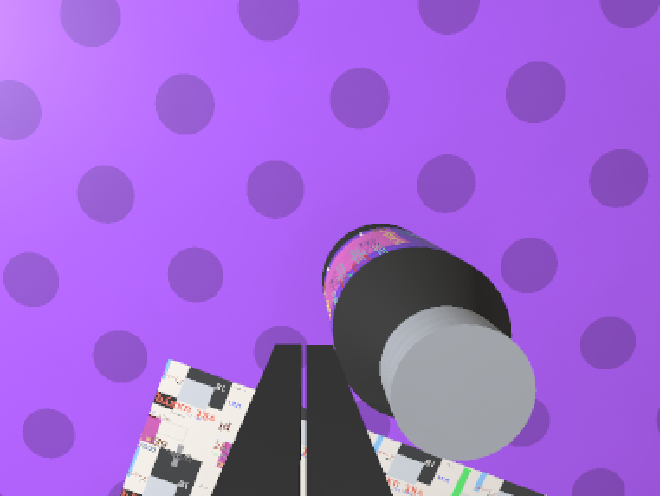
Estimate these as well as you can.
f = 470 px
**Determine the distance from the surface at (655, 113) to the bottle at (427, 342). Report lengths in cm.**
17 centimeters

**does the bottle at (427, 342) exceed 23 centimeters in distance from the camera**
no

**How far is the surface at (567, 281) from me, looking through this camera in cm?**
21 centimeters

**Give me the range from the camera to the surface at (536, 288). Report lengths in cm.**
21 centimeters

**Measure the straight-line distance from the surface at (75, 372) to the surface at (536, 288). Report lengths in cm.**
20 centimeters

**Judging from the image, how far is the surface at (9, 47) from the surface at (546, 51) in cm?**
21 centimeters

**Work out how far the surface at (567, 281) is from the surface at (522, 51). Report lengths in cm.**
10 centimeters

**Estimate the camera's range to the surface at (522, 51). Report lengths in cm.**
19 centimeters

